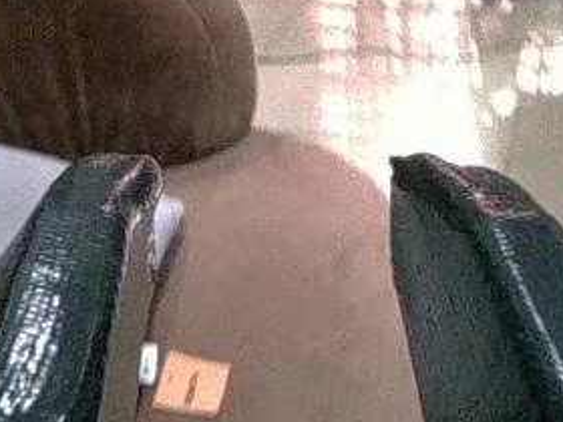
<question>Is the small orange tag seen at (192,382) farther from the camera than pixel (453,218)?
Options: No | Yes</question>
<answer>Yes</answer>
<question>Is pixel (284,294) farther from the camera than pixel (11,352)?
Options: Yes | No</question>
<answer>Yes</answer>
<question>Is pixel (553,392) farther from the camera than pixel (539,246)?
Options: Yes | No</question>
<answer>No</answer>
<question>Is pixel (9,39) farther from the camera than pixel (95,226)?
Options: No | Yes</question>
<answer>Yes</answer>
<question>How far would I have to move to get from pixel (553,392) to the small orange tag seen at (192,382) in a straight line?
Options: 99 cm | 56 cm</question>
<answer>56 cm</answer>
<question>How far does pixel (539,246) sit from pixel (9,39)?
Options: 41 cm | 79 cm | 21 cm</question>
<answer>79 cm</answer>
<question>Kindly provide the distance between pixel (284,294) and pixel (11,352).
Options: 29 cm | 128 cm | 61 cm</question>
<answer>61 cm</answer>
